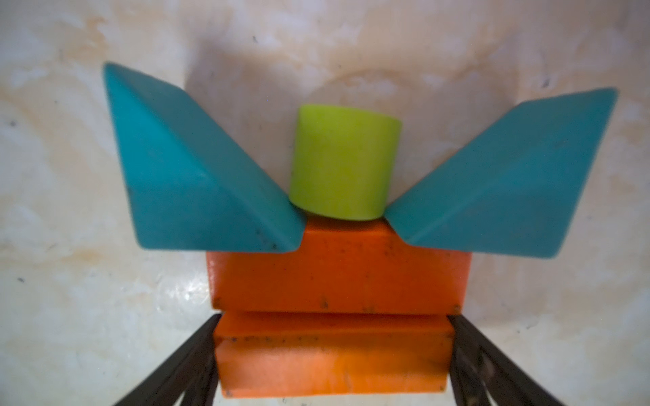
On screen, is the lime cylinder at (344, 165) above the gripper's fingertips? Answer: Yes.
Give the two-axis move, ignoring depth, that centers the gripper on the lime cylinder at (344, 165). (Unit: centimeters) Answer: Move 0.5 centimeters right and 6.7 centimeters up.
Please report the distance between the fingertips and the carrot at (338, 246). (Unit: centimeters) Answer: The fingertips are 4.3 centimeters from the carrot at (338, 246).
